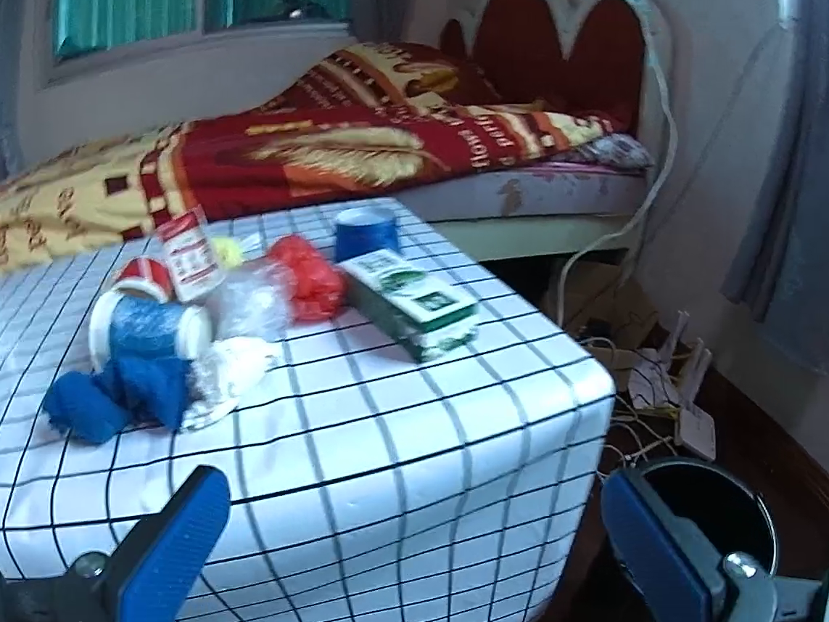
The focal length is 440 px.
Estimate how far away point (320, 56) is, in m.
1.772
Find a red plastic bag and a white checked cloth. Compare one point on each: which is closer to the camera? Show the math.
Red plastic bag: pixel (317, 292), depth: about 37.1 cm
White checked cloth: pixel (406, 505), depth: about 26.8 cm
Comparison: 26.8 < 37.1
Closer: white checked cloth
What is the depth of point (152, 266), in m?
0.348
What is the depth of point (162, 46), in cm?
148.9
